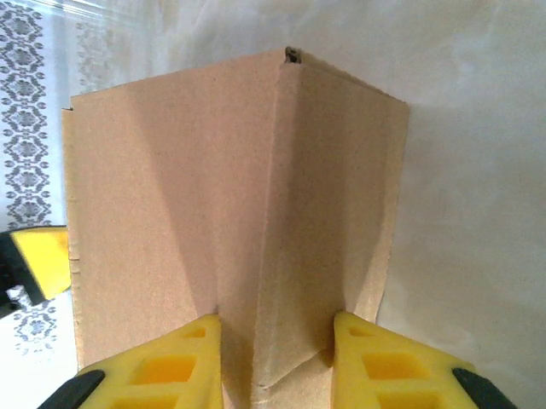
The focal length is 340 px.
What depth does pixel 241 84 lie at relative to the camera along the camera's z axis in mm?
74

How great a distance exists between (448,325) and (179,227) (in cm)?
8.0

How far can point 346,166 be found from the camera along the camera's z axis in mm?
80

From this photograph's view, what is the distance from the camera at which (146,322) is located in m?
0.123

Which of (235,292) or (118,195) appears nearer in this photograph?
(235,292)

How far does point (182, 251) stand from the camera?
0.100m

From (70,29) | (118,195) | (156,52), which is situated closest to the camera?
(118,195)

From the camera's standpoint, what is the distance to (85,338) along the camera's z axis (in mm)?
182

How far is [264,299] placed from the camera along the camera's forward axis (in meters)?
0.074

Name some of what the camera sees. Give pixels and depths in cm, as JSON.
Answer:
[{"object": "box", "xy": [230, 187], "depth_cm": 8.0}]

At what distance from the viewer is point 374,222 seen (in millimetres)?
94

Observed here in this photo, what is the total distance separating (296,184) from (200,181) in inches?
1.21

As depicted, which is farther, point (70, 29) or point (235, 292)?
point (70, 29)

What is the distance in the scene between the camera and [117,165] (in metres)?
0.128

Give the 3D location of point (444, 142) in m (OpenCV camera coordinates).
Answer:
(0.046, -0.018, 0.090)

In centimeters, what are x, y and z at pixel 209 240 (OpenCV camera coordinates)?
(-1.7, 0.9, 8.8)

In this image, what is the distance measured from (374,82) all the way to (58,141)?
761mm

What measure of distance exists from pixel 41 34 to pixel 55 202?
34.0 centimetres
